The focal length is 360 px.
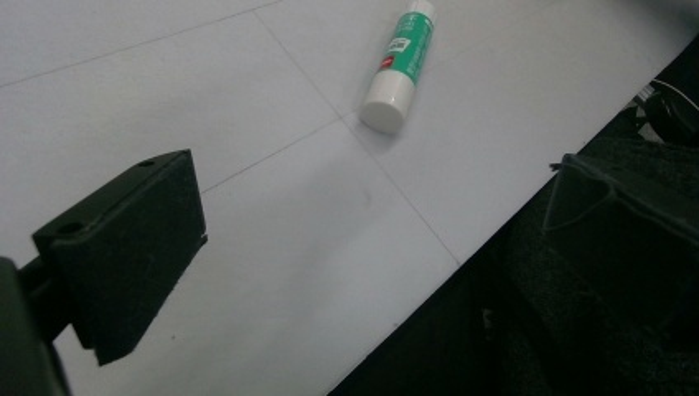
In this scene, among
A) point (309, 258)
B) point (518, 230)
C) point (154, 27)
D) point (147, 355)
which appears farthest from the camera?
point (518, 230)

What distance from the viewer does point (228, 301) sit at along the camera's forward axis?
0.16m

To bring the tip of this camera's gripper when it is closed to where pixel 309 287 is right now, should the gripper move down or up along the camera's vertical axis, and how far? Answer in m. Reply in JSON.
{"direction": "down", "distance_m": 0.047}

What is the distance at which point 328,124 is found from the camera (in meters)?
0.21

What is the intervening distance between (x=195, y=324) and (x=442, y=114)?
185 mm

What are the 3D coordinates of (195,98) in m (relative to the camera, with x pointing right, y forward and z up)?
(-0.082, 0.190, 0.053)

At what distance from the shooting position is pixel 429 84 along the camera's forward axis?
24.0 centimetres

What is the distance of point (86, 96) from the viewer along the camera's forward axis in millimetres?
174

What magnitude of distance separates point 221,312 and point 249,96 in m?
0.12

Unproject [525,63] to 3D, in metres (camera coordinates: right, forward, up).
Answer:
(0.137, 0.278, 0.105)

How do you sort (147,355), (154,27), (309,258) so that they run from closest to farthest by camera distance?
(147,355) → (309,258) → (154,27)

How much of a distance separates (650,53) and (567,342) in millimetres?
298

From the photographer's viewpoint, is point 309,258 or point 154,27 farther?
point 154,27

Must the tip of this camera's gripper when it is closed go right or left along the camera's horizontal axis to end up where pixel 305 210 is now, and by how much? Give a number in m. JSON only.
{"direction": "left", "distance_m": 0.027}

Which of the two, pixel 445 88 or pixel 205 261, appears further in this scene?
pixel 445 88

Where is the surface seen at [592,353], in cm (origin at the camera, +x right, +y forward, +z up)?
(13.7, 20.0, -8.8)

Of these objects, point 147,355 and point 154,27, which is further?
point 154,27

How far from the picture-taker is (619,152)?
260 millimetres

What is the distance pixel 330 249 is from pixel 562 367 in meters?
0.16

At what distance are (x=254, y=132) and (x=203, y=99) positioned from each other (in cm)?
3.3

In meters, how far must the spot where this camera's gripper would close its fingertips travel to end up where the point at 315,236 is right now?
0.08

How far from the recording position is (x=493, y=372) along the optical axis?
0.741 feet

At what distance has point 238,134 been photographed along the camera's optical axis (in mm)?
188

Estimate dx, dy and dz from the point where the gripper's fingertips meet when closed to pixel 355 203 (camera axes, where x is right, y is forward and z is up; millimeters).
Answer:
(-2, 83, -8)

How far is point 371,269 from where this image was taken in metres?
0.18

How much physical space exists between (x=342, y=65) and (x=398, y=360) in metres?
0.18

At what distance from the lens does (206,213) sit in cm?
16.7
